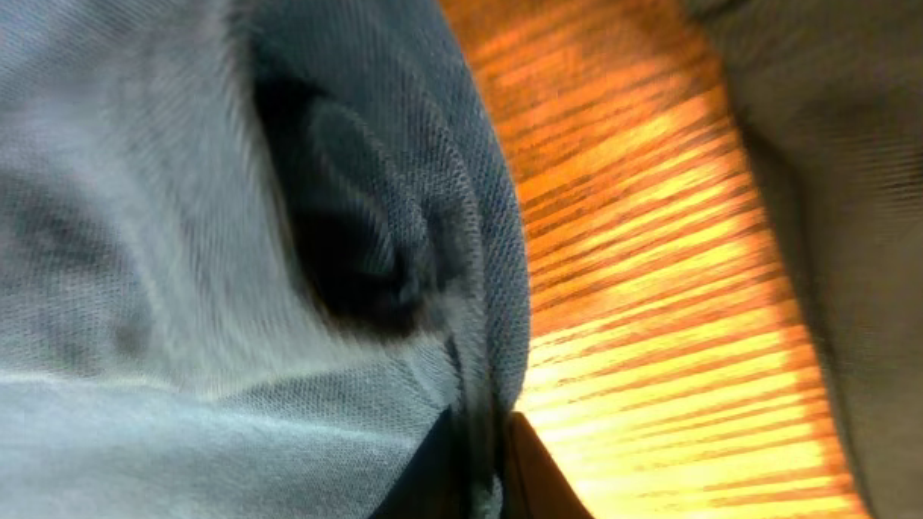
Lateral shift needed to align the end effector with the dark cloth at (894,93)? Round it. 5 cm to the right.
